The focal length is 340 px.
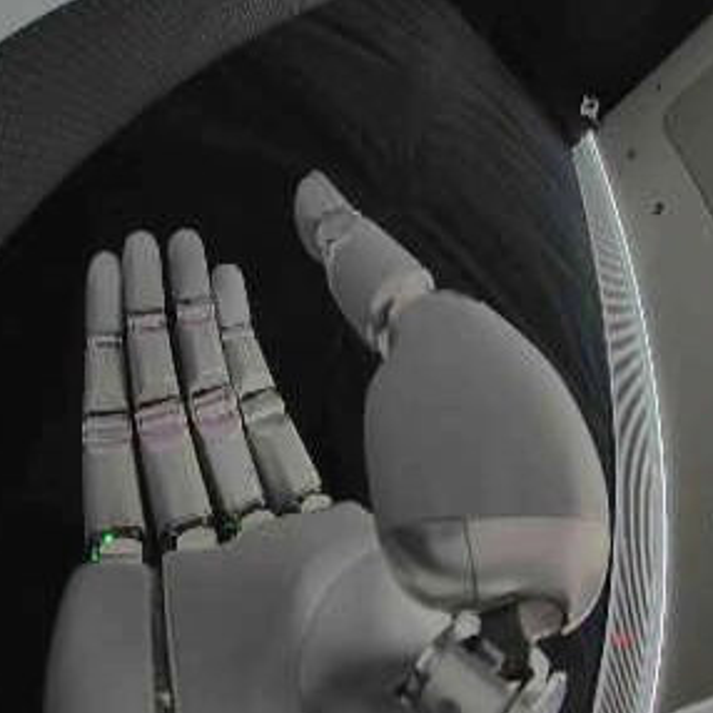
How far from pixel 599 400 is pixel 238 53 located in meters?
1.774

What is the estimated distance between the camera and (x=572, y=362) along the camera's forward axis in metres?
1.247

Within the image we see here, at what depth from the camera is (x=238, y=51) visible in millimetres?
380

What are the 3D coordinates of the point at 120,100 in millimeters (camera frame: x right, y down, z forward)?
(-220, -188, 221)

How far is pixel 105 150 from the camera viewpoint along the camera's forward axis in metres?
0.236

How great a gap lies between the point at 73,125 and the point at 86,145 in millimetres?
30

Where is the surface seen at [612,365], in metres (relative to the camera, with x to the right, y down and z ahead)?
(1.408, 0.072, 1.540)

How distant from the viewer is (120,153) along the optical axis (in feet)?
0.809

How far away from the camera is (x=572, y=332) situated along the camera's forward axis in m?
1.323

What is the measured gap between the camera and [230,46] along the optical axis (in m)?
0.352

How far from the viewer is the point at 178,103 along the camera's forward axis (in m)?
0.300

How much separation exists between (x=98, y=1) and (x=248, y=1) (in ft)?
0.831

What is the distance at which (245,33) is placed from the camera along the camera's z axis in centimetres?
36.5

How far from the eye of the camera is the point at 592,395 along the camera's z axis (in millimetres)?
1338

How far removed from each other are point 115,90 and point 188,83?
132 mm

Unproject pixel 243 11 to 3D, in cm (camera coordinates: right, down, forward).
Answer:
(-14.4, -35.8, 31.8)

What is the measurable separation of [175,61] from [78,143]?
0.136 meters
